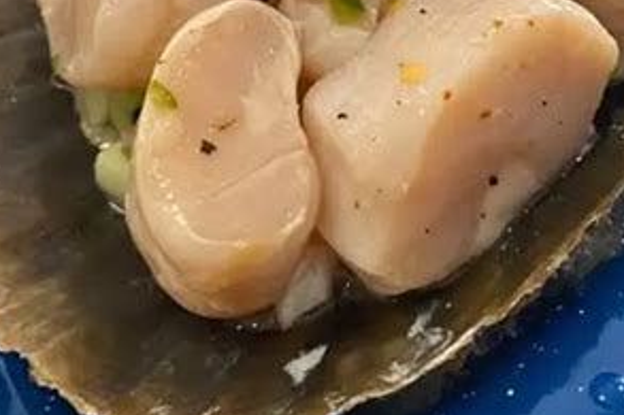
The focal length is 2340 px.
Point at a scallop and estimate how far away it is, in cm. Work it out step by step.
Position in the image: (224, 164)
Opposite edges: (218, 316), (231, 1)
Apparent size = sqrt((231 - 218)**2 + (316 - 1)**2) = 315 px
True size ~ 4.2 cm
Depth = focal length * true size / apparent size = 2340 * 4.2 / 315 = 31.2 cm
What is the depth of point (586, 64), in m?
0.314
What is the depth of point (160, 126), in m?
0.312
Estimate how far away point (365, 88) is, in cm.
31.2
